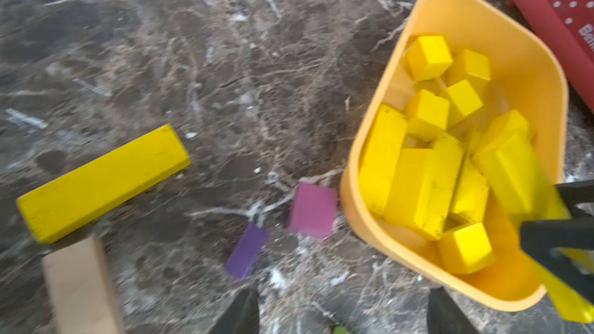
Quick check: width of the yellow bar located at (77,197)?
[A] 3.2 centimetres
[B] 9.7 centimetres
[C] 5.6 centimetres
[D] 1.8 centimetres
A
